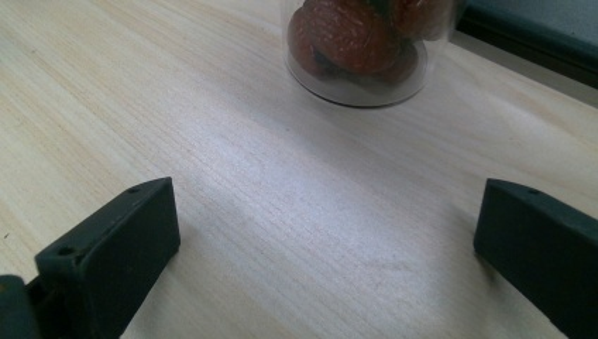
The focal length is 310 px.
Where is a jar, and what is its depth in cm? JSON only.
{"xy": [365, 44], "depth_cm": 9.8}
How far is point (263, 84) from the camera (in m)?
0.127
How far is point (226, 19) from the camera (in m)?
0.145
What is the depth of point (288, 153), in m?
0.112
